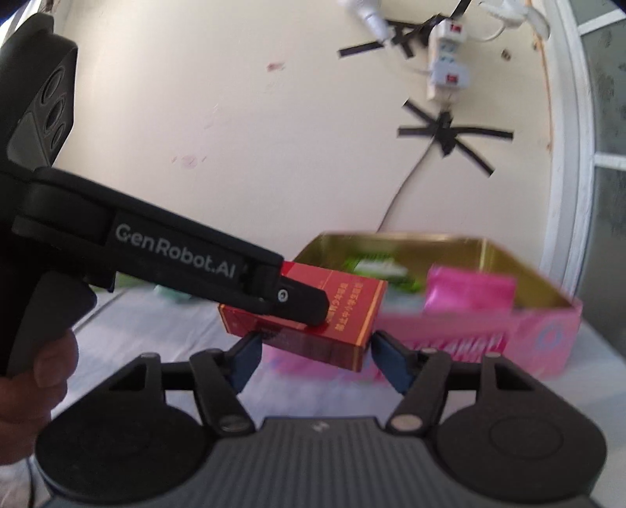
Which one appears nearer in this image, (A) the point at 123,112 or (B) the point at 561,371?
(B) the point at 561,371

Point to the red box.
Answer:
[348,317]

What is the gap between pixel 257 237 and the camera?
0.560 m

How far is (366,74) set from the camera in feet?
1.396

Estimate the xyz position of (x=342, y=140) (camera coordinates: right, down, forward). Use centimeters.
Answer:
(3.6, -23.0, 47.6)

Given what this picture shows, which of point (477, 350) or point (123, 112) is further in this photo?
point (123, 112)

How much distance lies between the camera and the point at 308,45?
16.30 inches

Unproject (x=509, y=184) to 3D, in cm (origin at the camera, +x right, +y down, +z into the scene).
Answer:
(36.0, -16.6, 45.4)

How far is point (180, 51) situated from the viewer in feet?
1.419

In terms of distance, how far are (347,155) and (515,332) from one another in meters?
0.400

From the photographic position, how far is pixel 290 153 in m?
0.495

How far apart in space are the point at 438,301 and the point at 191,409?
258mm

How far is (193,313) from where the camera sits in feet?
1.167

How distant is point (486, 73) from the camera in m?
0.384

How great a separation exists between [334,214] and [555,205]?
0.452m

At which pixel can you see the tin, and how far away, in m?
(540, 336), 0.197 m

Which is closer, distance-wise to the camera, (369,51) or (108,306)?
(108,306)

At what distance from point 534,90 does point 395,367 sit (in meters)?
0.619

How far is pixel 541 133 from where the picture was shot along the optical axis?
15.85 inches
